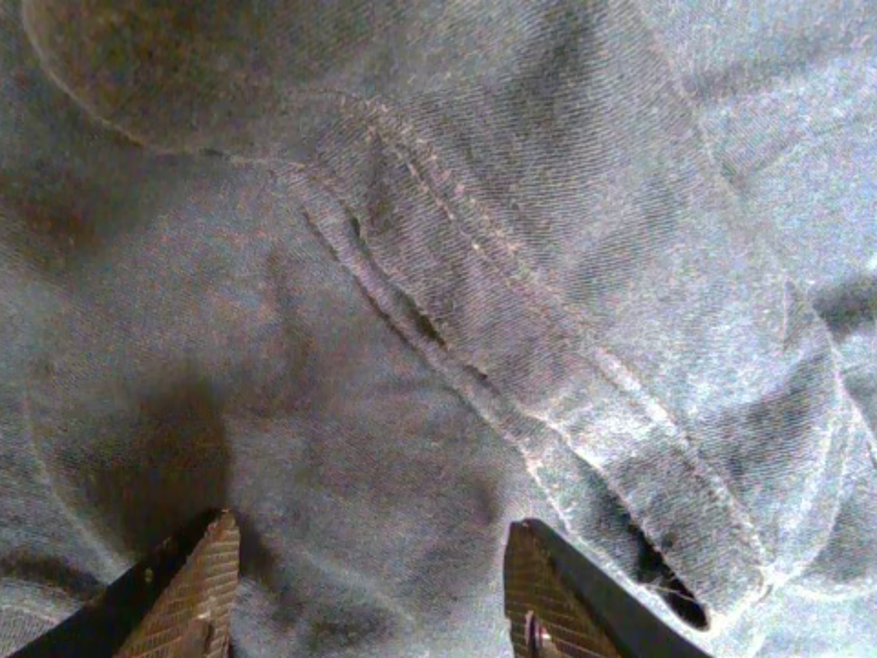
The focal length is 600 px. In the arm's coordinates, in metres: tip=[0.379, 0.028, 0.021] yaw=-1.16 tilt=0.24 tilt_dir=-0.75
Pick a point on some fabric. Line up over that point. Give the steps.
Fabric: at (404, 273)
Spot straight below the gripper: (346, 463)
Offset right in the image ≈ 0.011 m
Offset up in the image ≈ 0.038 m
Image right, in the arm's axes = (cos(yaw), sin(yaw)) = (cos(-1.16), sin(-1.16)) = (0.399, -0.917)
Image up, in the arm's axes = (-sin(yaw), cos(yaw)) = (0.917, 0.399)
Move = offset right * image right + offset up * image up = 0.011 * (0.399, -0.917) + 0.038 * (0.917, 0.399) = (0.039, 0.005) m
Target = tip + move = (0.379, 0.028) + (0.039, 0.005) = (0.418, 0.033) m
Distance to move = sqrt(0.039^2 + 0.005^2) = 0.039 m
Lined up before the move (within 0.02 m)? 0.039 >= 0.02, so no
